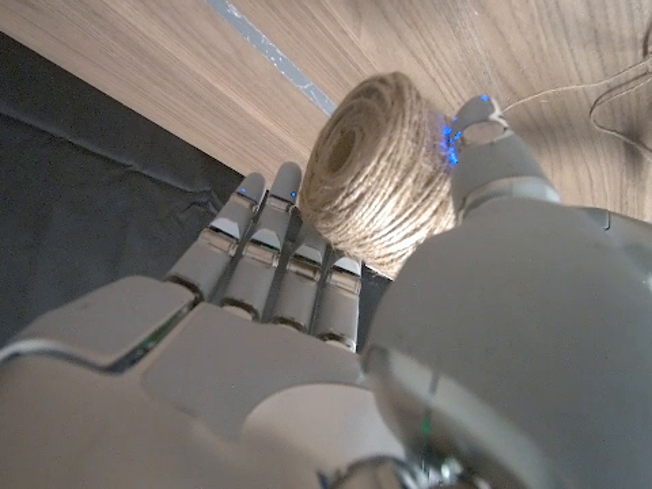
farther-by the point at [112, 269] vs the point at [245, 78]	63 mm
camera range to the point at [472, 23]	244 mm
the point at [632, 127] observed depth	306 mm
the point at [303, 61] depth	303 mm
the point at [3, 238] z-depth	332 mm
